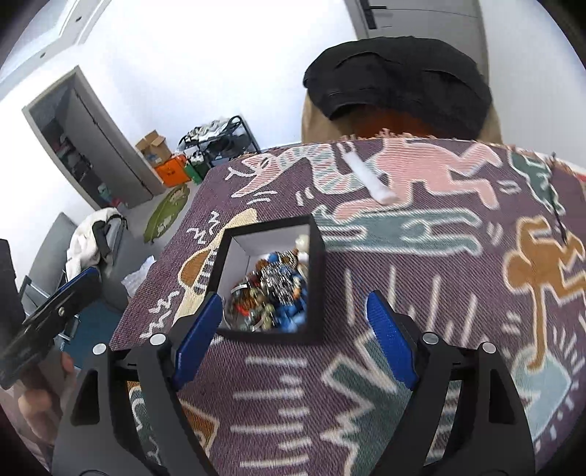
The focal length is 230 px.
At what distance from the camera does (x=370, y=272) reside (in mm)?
224

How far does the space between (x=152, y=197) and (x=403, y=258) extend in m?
3.082

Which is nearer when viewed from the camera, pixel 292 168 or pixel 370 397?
pixel 370 397

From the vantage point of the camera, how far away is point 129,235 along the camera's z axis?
128.4cm

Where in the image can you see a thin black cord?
(557, 217)

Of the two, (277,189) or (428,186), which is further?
(277,189)

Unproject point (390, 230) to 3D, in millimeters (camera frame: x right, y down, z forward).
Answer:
(113, -5, 246)

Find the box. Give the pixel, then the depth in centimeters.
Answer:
(315, 293), 18.9 centimeters

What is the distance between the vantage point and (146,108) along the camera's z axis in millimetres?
1652

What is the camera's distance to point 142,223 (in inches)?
87.24

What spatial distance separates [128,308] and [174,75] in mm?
1983

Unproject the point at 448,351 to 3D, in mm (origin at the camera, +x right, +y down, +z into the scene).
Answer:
(58, 43, 61)

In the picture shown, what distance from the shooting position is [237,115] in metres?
1.654

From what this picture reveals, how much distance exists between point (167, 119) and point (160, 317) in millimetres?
2230

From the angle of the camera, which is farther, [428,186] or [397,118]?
[397,118]

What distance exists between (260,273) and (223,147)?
5.735ft

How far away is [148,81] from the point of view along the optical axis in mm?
1398

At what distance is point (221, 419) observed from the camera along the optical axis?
0.554 feet

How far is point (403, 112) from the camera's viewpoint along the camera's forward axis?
1.395 ft
